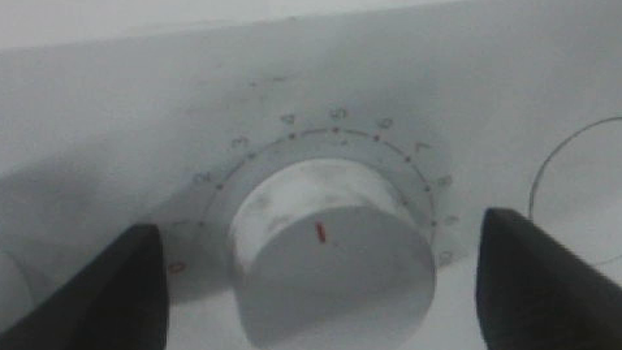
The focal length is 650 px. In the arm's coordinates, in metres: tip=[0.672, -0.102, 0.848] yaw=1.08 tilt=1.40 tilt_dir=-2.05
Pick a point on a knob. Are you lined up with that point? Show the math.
Knob: pixel (331, 263)
Where the gripper would land if lowered vertically: (305, 263)
Error right in the image ≈ 0.020 m
Error up in the image ≈ 0.015 m
Image right, in the arm's axes = (cos(yaw), sin(yaw)) = (cos(1.08), sin(1.08)) = (0.471, 0.882)
Image up, in the arm's axes = (-sin(yaw), cos(yaw)) = (-0.882, 0.471)
Move = error right × image right + error up × image up = 0.020 × (0.471, 0.882) + 0.015 × (-0.882, 0.471) = (-0.004, 0.025) m
New position = tip + move = (0.672, -0.102) + (-0.004, 0.025) = (0.668, -0.077) m
Length of the move = √((-0.004)² + 0.025²) = 0.025 m
Lined up (within 0.02 m)? 0.025 ≥ 0.02, so no
